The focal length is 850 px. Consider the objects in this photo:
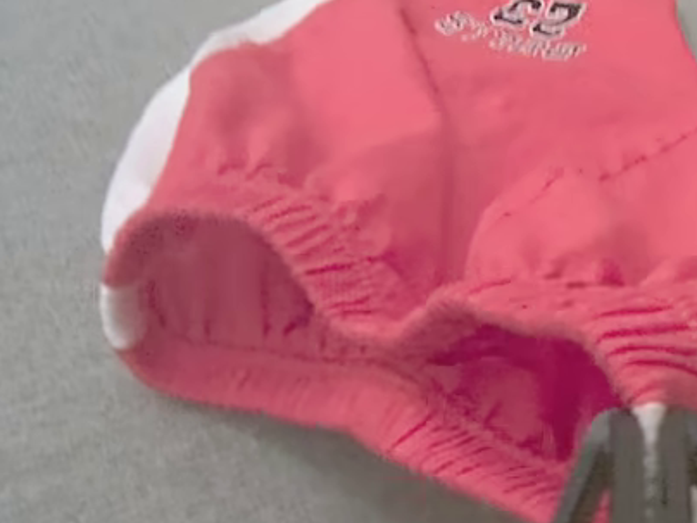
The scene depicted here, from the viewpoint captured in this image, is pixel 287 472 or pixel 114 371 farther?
pixel 114 371

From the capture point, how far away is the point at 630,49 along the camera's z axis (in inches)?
13.36

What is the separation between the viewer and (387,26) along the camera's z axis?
330 millimetres

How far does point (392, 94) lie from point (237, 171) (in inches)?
3.00

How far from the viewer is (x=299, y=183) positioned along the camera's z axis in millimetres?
222

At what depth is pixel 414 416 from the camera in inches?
7.14

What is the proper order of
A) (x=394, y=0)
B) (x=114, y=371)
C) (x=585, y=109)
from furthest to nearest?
(x=394, y=0) → (x=585, y=109) → (x=114, y=371)

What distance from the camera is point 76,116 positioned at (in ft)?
1.09

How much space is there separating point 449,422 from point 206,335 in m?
0.08

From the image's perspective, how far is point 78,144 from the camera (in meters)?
0.32

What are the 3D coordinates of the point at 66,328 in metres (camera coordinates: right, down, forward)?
(-0.072, 0.019, 0.260)

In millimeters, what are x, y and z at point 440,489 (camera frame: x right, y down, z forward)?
(22, 58, 216)

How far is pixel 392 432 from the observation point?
0.602ft

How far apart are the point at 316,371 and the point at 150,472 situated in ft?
0.16

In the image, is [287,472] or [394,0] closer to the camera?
[287,472]

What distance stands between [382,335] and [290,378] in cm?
5.0

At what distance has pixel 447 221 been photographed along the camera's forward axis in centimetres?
22.8

